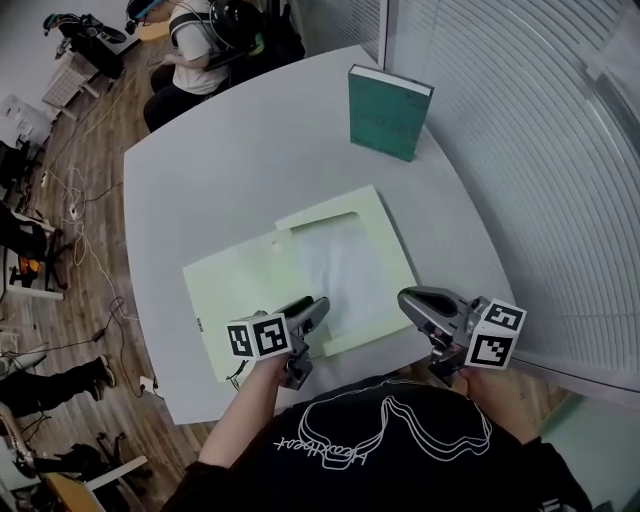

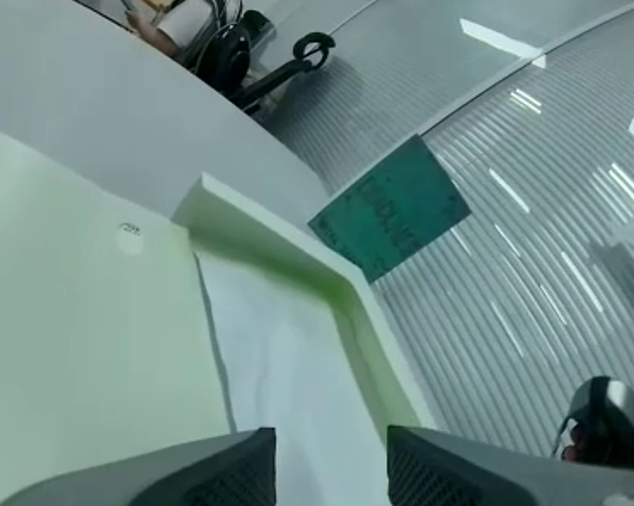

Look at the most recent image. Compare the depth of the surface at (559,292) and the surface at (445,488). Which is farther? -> the surface at (559,292)
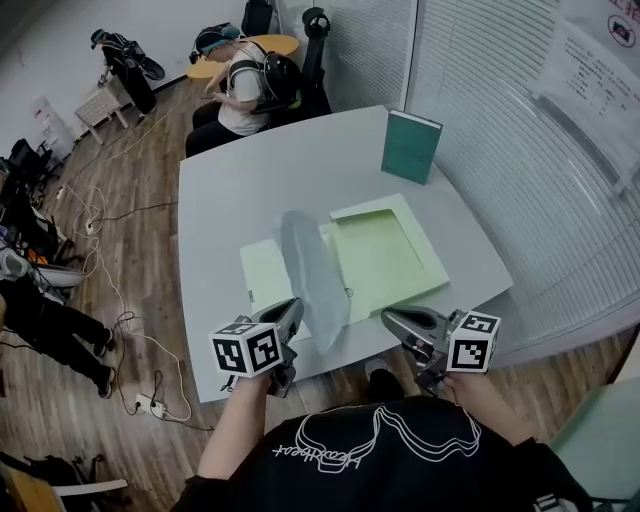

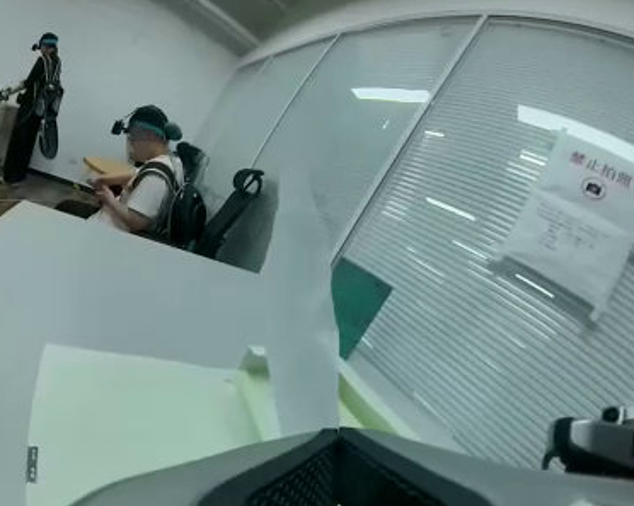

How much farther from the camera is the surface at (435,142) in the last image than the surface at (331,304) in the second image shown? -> 62.0 centimetres
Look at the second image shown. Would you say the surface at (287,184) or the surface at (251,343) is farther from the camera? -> the surface at (287,184)
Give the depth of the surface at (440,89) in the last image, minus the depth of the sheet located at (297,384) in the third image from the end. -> 79.2 centimetres
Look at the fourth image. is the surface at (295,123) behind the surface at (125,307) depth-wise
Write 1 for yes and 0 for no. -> 1
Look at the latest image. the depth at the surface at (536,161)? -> roughly 65.4 centimetres
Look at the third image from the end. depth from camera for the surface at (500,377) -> roughly 41.1 centimetres
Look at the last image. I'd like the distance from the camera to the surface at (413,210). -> roughly 90.6 centimetres
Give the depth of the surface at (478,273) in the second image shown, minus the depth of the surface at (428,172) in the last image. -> -39.2 centimetres
